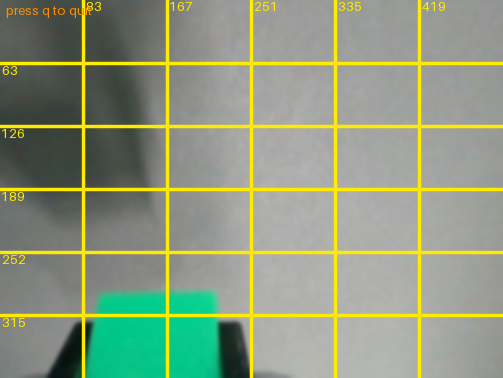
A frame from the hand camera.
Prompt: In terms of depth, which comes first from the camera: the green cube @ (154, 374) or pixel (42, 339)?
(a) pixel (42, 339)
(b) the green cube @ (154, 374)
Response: b

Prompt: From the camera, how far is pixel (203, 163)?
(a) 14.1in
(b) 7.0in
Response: b

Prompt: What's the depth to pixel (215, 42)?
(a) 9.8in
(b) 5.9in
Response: b

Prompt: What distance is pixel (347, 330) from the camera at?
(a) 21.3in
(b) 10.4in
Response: b

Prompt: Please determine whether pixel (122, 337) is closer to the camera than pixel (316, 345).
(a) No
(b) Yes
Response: b

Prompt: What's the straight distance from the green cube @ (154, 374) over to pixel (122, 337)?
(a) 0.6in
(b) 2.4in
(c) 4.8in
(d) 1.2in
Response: a

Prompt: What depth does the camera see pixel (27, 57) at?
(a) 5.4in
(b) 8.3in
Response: a

